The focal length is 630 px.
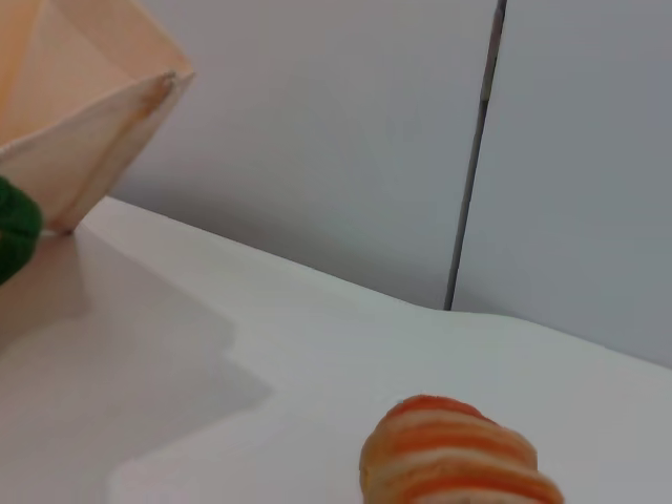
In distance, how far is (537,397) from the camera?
290 millimetres

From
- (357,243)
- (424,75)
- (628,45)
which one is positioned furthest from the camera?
(357,243)

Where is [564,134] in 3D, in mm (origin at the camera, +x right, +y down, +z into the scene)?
(113, -61, 327)

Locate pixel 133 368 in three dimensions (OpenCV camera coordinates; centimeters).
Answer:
(-9.2, 5.1, 28.3)

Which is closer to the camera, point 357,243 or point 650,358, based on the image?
point 650,358

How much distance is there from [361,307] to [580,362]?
0.116m

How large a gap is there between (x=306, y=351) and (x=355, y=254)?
12.5 cm

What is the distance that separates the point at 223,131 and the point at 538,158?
0.718 feet

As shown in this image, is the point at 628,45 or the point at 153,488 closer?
the point at 153,488

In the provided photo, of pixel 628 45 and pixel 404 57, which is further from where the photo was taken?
pixel 404 57

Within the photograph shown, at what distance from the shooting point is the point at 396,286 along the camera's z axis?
16.19 inches

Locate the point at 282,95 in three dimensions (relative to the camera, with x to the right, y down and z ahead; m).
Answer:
(-0.039, -0.102, 0.409)

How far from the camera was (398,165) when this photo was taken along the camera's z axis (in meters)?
0.381

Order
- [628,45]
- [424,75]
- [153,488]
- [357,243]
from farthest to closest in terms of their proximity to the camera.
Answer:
[357,243], [424,75], [628,45], [153,488]

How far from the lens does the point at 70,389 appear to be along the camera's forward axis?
0.872 feet

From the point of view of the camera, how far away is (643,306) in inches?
13.10

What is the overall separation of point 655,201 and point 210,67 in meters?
0.288

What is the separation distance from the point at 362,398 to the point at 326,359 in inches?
1.30

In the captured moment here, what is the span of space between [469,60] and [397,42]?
0.044 metres

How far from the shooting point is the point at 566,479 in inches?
9.59

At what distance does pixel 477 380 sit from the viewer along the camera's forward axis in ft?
0.980

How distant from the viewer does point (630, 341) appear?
0.340 metres

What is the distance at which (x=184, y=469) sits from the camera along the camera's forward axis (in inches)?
9.09
